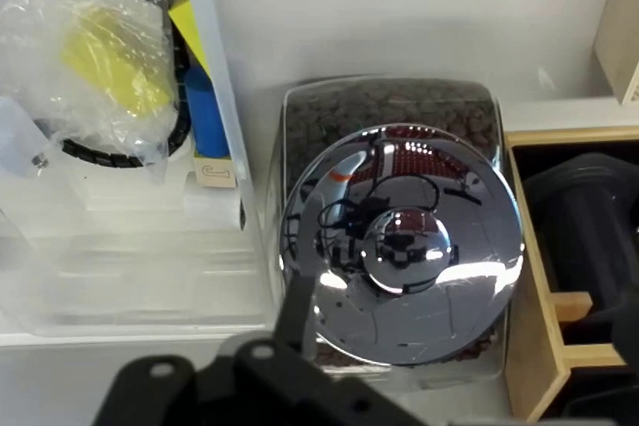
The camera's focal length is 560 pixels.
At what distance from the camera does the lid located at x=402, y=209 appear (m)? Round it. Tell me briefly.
I'd estimate 0.28 m.
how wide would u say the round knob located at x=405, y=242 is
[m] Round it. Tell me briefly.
Around 0.04 m, I'd say.
